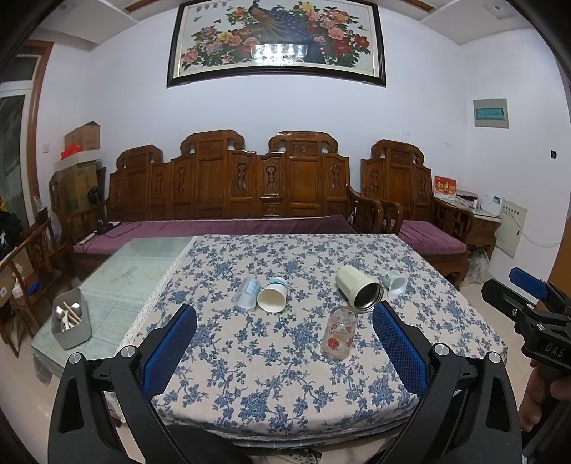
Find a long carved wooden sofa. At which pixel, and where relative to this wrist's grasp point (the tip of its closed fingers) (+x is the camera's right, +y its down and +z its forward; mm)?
(228, 192), offset (-421, -409, 1449)

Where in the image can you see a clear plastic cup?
(246,293)

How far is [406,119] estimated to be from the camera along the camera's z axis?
1.445 m

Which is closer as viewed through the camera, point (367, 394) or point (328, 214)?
point (367, 394)

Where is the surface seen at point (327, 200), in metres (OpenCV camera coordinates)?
(0.317, -0.321, 1.608)

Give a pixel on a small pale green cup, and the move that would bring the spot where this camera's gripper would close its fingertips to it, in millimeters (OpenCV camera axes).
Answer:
(396, 282), offset (323, 80, 440)

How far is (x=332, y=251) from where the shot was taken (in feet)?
2.777

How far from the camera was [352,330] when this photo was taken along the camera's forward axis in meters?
0.366

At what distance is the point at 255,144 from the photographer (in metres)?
1.540

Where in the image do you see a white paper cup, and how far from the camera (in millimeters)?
(273, 296), 519 millimeters

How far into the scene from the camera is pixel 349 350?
1.278 ft

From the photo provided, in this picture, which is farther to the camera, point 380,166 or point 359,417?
point 380,166

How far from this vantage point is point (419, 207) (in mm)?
1607

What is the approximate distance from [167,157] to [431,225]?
7.319 feet

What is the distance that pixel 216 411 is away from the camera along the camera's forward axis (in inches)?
10.88

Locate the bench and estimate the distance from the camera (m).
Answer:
[285,226], 1.420 m

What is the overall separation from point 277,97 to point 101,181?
178.2 centimetres

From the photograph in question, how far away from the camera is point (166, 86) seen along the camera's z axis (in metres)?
1.293

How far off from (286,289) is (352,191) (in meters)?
1.139

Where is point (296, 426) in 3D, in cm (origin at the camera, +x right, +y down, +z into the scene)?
(1.9, 30.3, 26.9)

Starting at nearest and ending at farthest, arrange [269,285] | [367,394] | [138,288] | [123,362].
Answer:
1. [123,362]
2. [367,394]
3. [269,285]
4. [138,288]

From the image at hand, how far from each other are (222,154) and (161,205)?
643 mm
